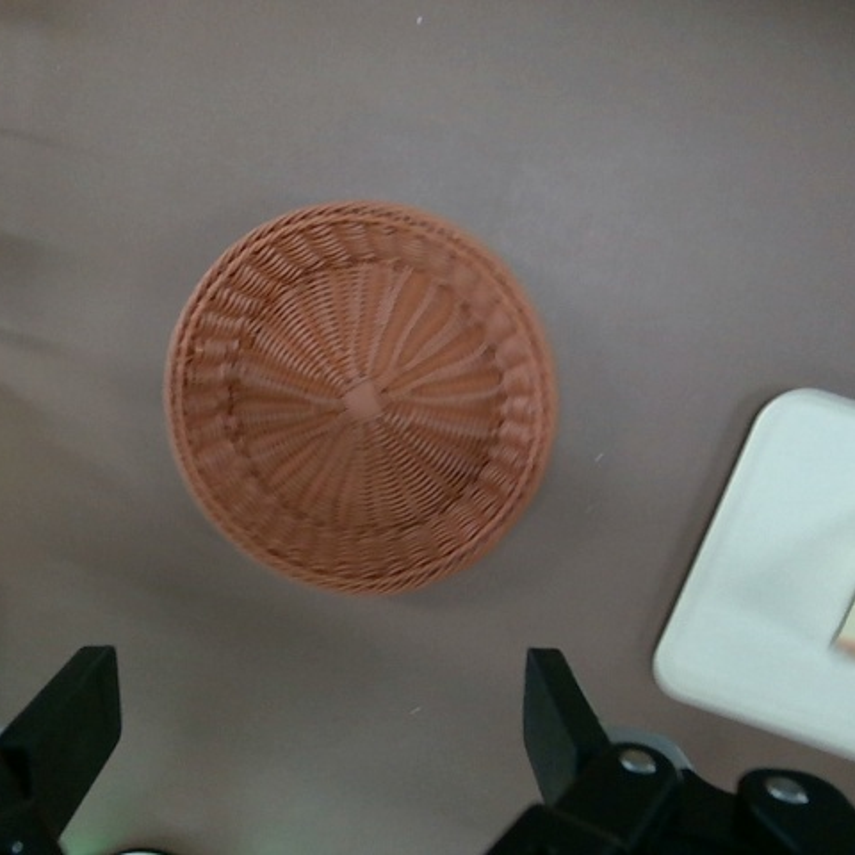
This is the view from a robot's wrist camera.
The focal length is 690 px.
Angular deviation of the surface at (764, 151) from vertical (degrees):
90
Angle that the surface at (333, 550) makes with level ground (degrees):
55
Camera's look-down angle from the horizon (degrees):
80
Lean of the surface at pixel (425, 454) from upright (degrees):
88
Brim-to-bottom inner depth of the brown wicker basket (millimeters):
45
